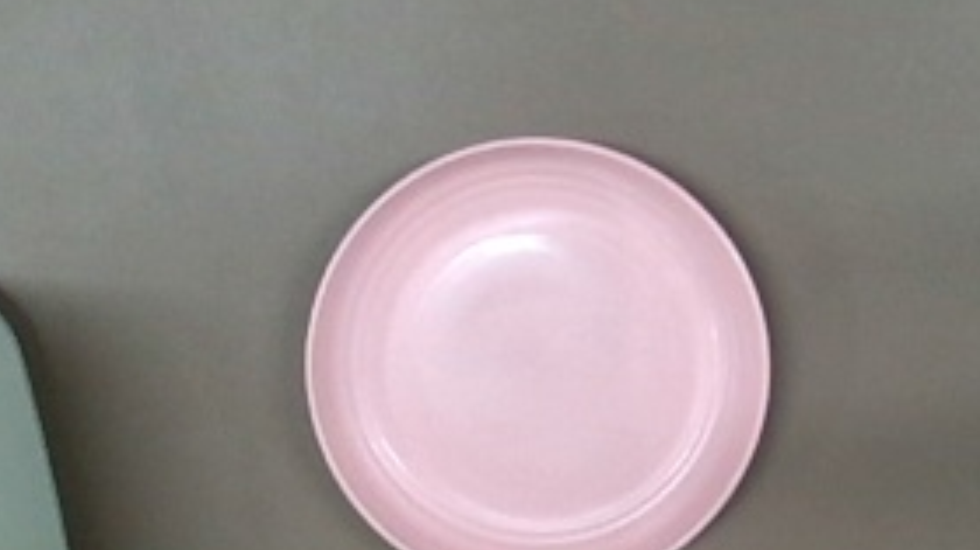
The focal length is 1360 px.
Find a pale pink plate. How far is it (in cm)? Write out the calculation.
Position in the image: (537, 369)
Opposite edges: (306, 366), (771, 366)
Apparent size = 771 - 306 = 465 px
Real size ≈ 20.2 cm
Distance = focal length · real size / apparent size = 1360 · 20.2 / 465 = 59.1 cm
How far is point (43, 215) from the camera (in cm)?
59.8
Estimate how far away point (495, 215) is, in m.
0.589
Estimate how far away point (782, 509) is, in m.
0.610
